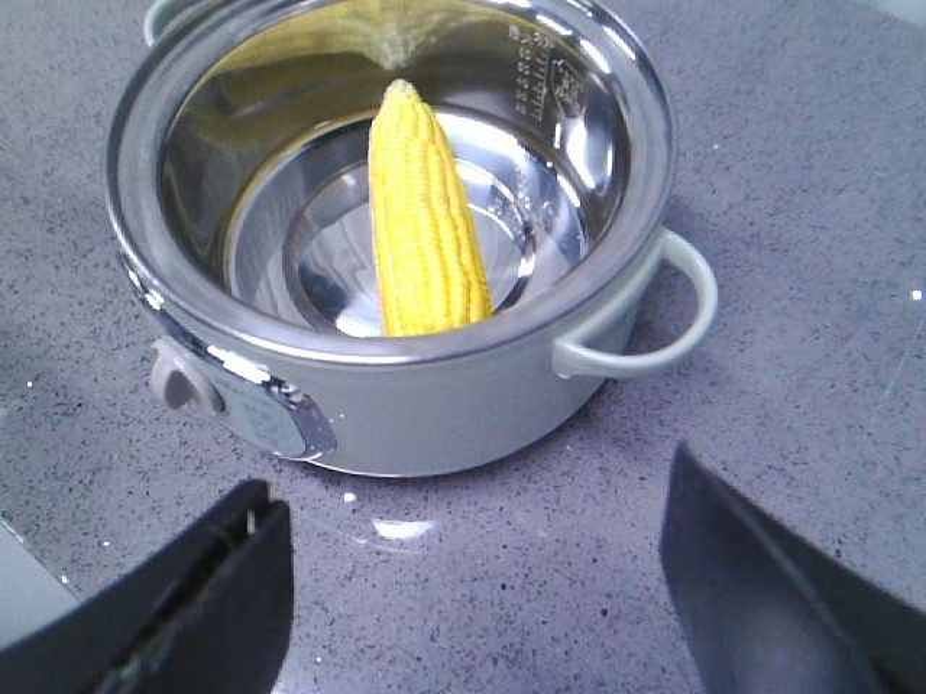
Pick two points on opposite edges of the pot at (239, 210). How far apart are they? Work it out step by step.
Physical span ≈ 21.8 cm
Opposite edges: (119, 238), (680, 238)
Apparent span = 680 - 119 = 561 px
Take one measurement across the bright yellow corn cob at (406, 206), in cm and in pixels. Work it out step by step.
Physical span ≈ 4.5 cm
Opposite edges: (372, 211), (466, 199)
Apparent span = sqrt((466 - 372)^2 + (211 - 199)^2) = 95 px
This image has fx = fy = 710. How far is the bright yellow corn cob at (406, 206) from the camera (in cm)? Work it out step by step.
Depth = focal length * physical span / apparent span = 710 * 4.5 / 95 = 33.6 cm
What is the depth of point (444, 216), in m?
0.329
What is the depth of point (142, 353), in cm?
40.2
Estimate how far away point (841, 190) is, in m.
0.458
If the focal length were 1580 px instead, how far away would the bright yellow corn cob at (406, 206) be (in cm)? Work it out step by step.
Depth = focal length * physical span / apparent span = 1580 * 4.5 / 95 = 74.8 cm
